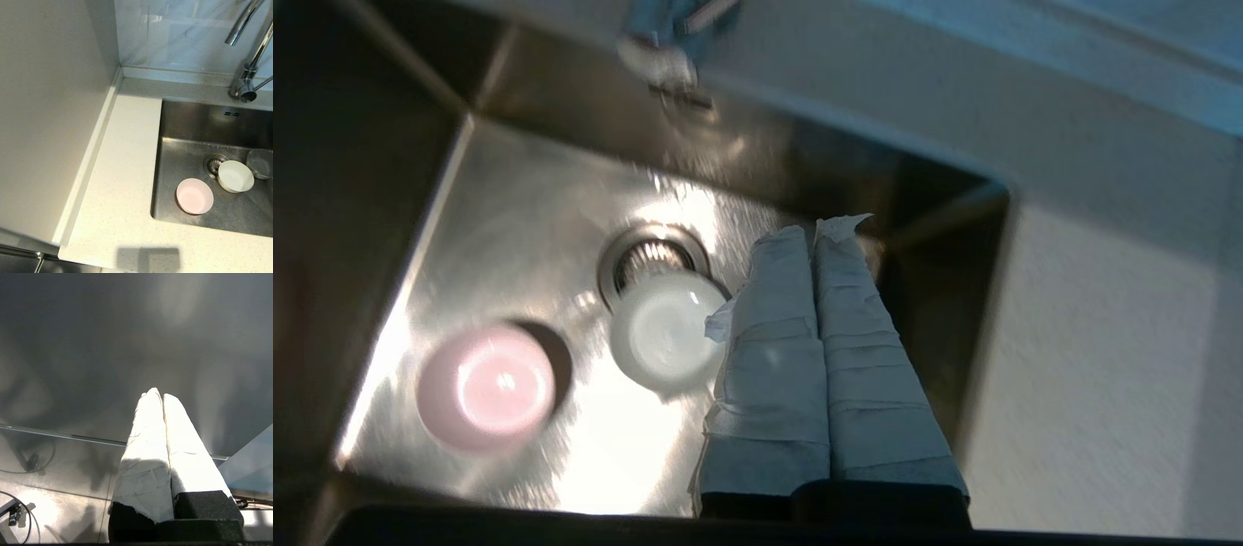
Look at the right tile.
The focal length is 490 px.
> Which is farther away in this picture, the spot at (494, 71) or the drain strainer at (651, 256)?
the drain strainer at (651, 256)
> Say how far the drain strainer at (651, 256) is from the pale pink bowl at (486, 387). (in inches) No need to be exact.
~8 inches
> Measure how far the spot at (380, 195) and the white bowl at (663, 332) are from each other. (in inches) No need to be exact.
~11 inches
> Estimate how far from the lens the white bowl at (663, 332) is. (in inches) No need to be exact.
~20 inches
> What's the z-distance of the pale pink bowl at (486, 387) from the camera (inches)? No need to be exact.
~19 inches
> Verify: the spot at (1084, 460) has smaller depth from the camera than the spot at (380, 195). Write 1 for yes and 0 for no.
1
